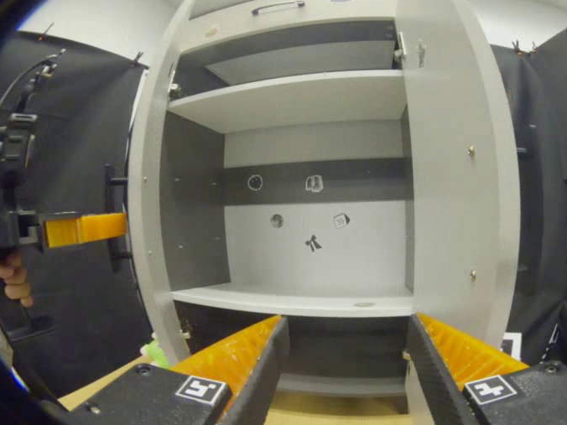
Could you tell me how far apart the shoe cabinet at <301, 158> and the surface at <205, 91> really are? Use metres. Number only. 0.340
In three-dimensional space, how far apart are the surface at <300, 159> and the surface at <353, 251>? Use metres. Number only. 0.317
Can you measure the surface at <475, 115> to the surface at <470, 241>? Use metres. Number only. 0.104
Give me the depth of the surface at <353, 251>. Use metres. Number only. 0.690
